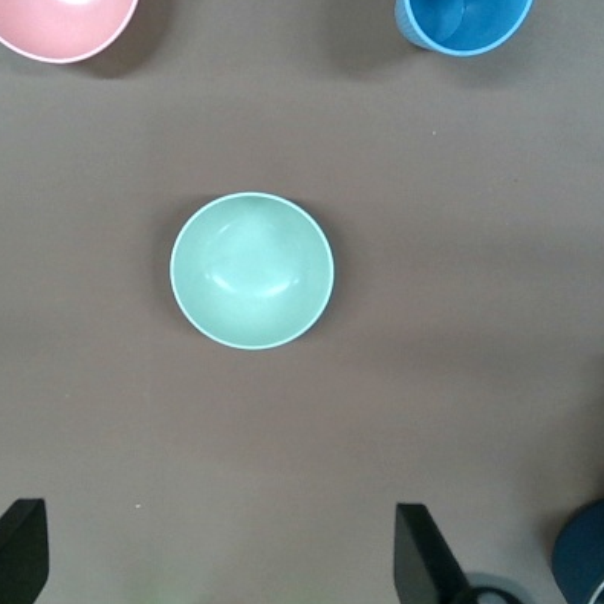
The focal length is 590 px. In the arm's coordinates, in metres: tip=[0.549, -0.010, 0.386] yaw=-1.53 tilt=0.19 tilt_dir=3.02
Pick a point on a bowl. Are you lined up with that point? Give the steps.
Bowl: pixel (253, 259)
Where the gripper would land: (261, 241)
Error right in the picture ~ -0.008 m
Error up in the picture ~ -0.017 m
Picture right, in the arm's axes = (cos(yaw), sin(yaw)) = (cos(-1.53), sin(-1.53)) = (0.041, -0.999)
Picture up, in the arm's axes = (-sin(yaw), cos(yaw)) = (0.999, 0.041)
Move = error right * picture right + error up * picture up = -0.008 * (0.041, -0.999) + (-0.017) * (0.999, 0.041) = (-0.017, 0.007) m
Target = tip + move = (0.549, -0.010) + (-0.017, 0.007) = (0.532, -0.003) m
Distance to move = sqrt((-0.017)**2 + 0.007**2) = 0.018 m
Lined up (within 0.02 m)? 0.018 < 0.02, so yes
